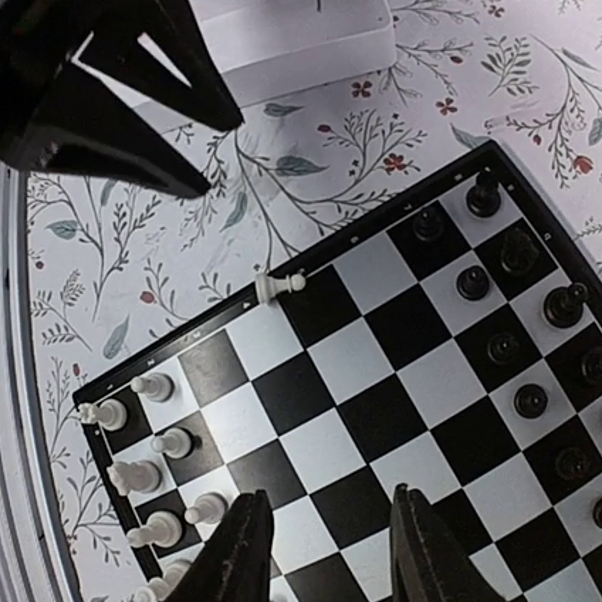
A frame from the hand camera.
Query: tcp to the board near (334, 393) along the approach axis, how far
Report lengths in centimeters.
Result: 11.4
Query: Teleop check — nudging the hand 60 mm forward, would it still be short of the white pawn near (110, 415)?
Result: Yes.
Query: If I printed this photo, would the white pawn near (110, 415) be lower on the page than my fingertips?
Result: No.
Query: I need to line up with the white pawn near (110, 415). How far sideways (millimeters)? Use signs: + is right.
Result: -115
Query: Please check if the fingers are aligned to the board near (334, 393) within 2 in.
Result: No.
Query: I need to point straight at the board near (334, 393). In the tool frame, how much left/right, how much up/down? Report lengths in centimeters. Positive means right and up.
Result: (0.5, -6.4)
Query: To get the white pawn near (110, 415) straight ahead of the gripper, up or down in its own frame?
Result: down
